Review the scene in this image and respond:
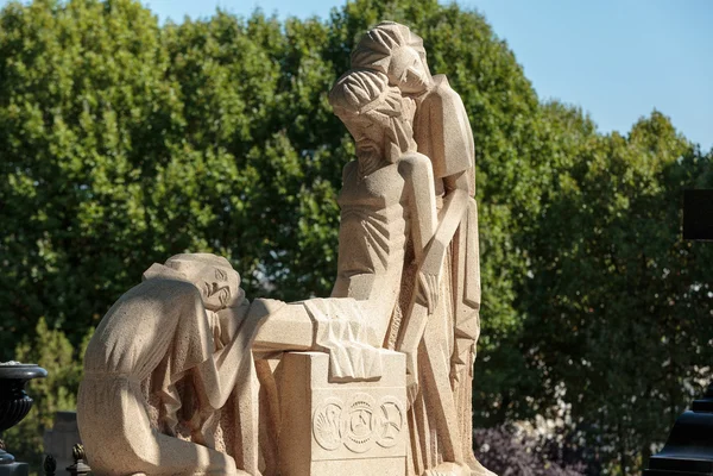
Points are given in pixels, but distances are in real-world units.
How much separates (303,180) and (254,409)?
72.6 ft

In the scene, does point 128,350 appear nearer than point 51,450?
Yes

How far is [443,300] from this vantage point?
13269mm

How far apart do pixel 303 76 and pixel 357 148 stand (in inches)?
859

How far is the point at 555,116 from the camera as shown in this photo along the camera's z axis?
45866 mm

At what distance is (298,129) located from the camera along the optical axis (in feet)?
114

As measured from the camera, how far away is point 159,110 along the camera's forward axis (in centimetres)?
3553

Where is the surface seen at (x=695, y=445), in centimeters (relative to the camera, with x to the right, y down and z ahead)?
(195, 119, 1235)

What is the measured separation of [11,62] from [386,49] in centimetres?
2380

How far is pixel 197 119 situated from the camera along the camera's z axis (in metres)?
35.7

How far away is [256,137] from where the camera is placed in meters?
35.3

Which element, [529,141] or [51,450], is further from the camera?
[529,141]

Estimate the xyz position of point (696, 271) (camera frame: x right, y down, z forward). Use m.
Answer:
(5.25, 0.52, 33.16)

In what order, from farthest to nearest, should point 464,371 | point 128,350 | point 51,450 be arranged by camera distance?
point 51,450 > point 464,371 > point 128,350

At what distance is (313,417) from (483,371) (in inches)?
870

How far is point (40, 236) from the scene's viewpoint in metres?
35.3

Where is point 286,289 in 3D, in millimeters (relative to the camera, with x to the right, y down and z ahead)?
(-1067, 793, 33012)

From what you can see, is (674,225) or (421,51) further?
(674,225)

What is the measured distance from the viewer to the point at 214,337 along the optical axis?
469 inches

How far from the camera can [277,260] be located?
1338 inches

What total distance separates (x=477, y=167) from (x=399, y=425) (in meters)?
21.4

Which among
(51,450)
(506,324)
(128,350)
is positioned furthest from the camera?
(506,324)

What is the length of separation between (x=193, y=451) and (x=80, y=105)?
81.2 feet
